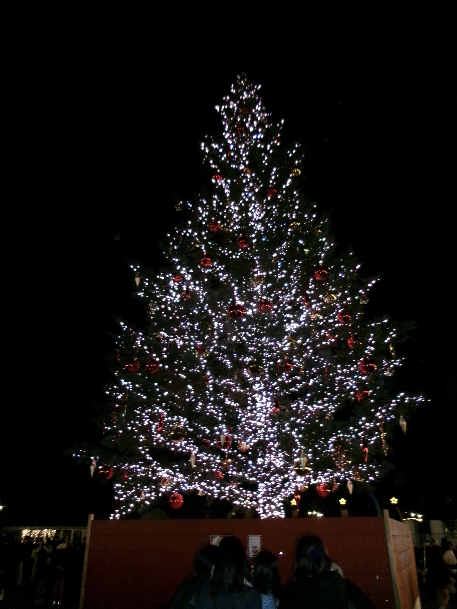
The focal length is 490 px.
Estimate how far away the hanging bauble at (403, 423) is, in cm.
867.8
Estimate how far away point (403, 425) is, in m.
8.61
